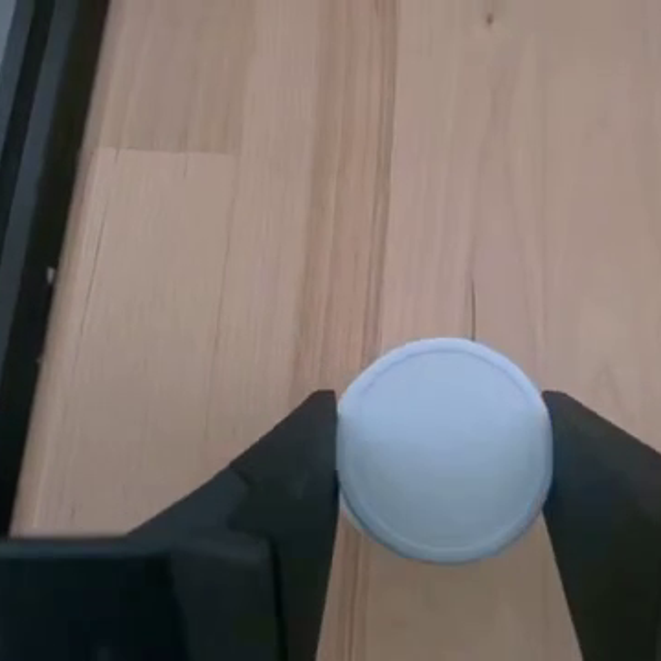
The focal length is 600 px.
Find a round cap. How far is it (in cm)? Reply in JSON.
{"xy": [443, 437], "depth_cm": 9.3}
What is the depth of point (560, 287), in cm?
17.4
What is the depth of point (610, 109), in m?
0.19
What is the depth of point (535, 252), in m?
0.18
